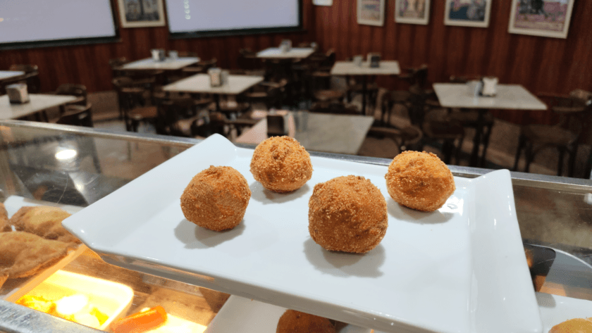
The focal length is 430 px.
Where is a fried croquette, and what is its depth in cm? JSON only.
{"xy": [347, 215], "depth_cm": 30.9}
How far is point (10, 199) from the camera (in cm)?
41.4
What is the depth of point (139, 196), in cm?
33.7
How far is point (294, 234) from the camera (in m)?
0.32
